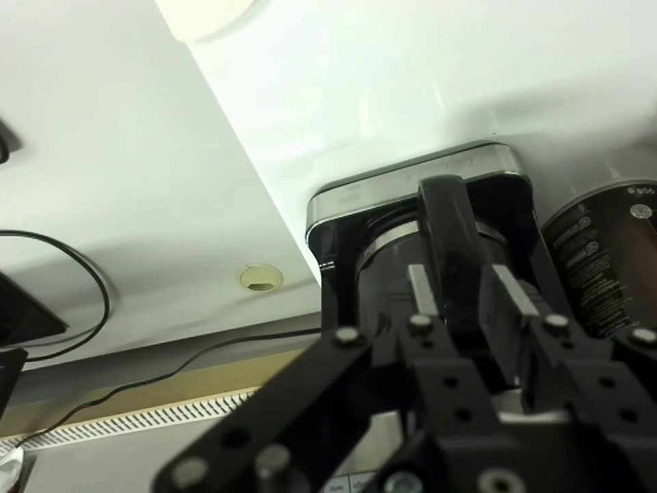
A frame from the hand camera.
the coffee tin @ (x=613, y=267) depth value:
0.425 meters
lens-to-spot at (x=265, y=111) distance:
0.424 meters
camera-to-spot at (x=85, y=175) distance:
0.658 meters
the spot at (x=487, y=82) observed depth:
0.392 meters
camera-to-spot at (x=197, y=446) distance:
0.090 meters
the spot at (x=187, y=350) range from camera:
0.921 meters
the spot at (x=519, y=116) z-depth:
0.415 meters
